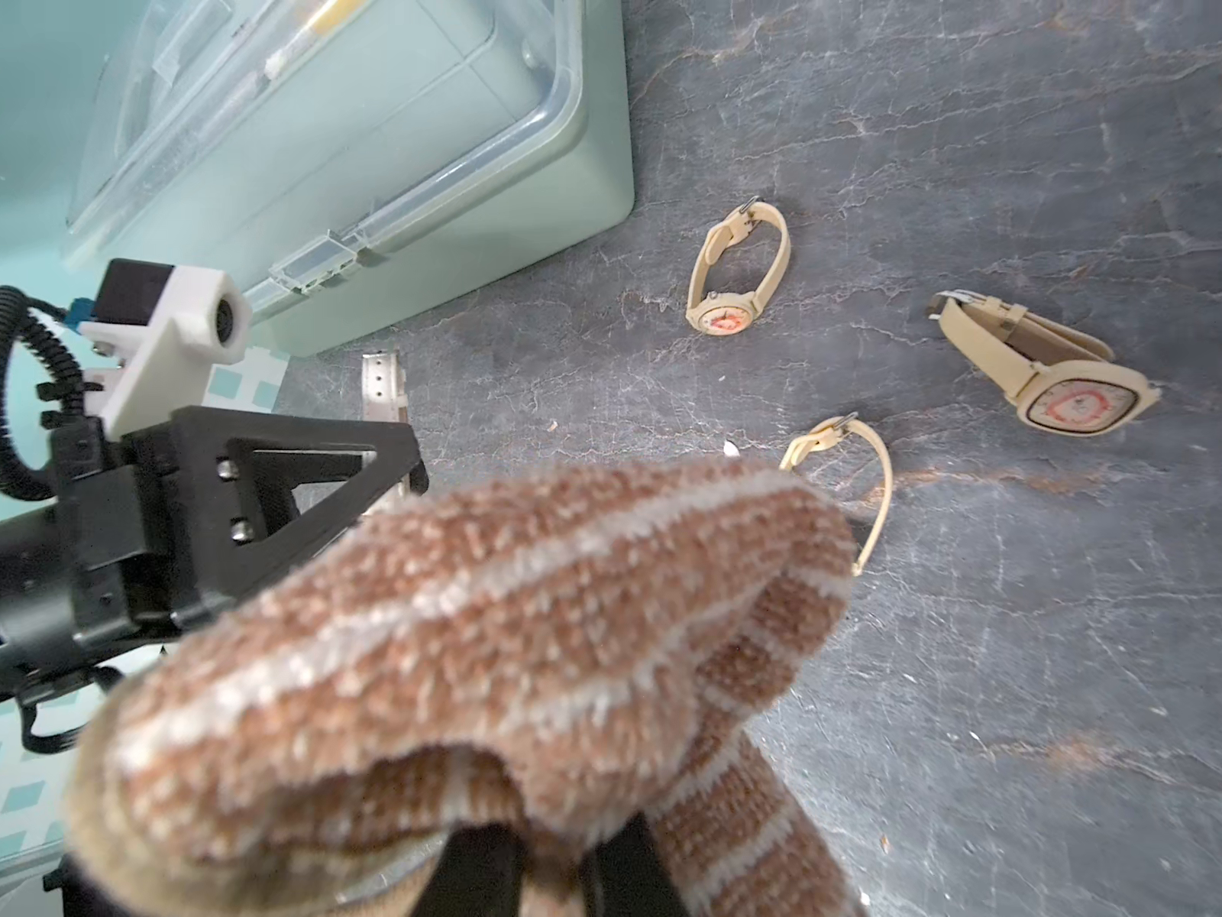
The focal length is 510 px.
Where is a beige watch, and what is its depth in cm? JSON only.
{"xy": [1055, 371], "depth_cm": 20.4}
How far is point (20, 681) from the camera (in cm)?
16.5
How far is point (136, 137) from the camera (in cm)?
34.8
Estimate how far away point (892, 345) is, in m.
0.264
